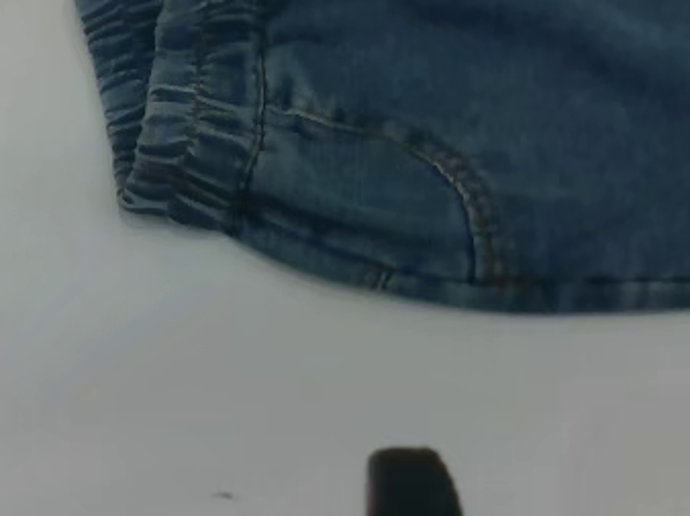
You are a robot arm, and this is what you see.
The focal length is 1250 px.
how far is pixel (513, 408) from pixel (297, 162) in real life 11.8 centimetres.
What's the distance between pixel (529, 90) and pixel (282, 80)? 9.3 centimetres.
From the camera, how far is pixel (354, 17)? 48.3 centimetres.
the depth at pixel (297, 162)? 45.8 centimetres.
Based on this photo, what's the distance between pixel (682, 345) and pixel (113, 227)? 20.7 centimetres.
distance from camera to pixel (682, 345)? 43.7 centimetres.
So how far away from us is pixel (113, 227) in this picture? 46.5 centimetres.
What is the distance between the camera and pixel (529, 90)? 47.7 centimetres.
